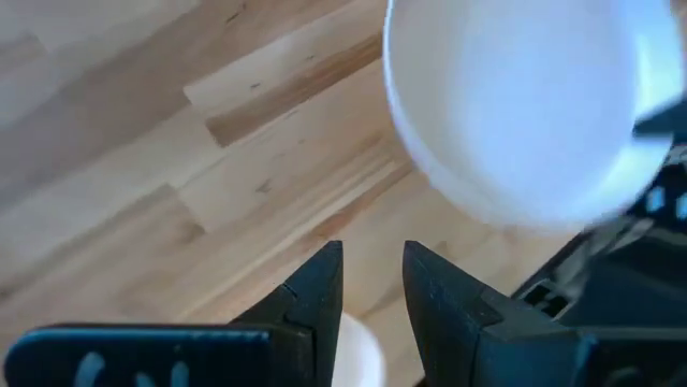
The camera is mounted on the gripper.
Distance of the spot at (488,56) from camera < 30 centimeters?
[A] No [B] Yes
B

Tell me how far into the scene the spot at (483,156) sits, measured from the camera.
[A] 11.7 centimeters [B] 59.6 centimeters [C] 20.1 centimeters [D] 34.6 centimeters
C

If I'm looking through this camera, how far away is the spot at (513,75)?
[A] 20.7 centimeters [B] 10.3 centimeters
A

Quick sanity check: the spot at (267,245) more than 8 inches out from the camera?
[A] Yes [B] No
A

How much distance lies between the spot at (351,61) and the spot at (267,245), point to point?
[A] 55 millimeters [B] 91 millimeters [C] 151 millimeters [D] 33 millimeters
C

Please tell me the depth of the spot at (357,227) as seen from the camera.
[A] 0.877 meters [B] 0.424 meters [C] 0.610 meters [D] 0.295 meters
D

